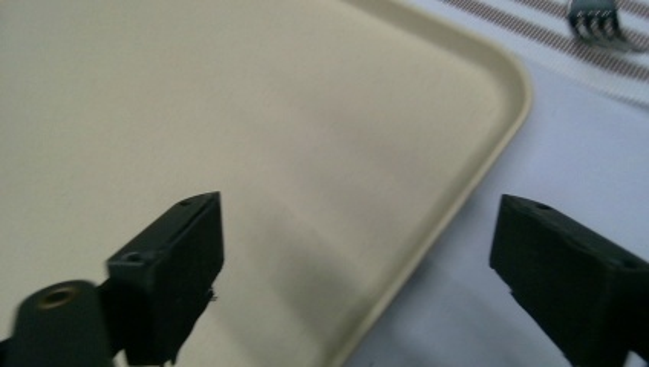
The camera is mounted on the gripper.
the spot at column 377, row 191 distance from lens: 0.139 m.
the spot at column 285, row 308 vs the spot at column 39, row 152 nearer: The spot at column 285, row 308.
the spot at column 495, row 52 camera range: 0.152 m.
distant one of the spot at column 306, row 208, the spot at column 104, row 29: The spot at column 104, row 29.
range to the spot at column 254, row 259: 0.131 m.
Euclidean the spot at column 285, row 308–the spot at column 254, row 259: 0.022 m.
